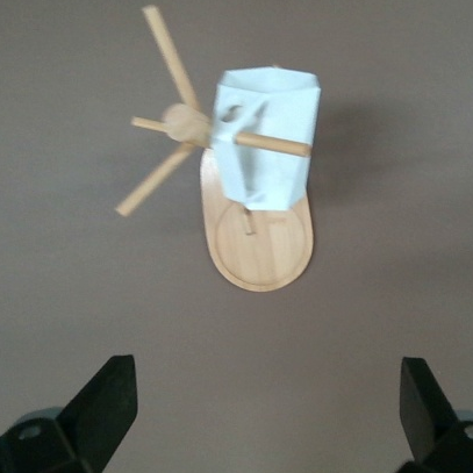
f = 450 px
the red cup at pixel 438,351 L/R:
Red cup not visible
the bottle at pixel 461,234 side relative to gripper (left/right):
Not found
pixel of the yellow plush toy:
Yellow plush toy not found
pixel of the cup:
276,105
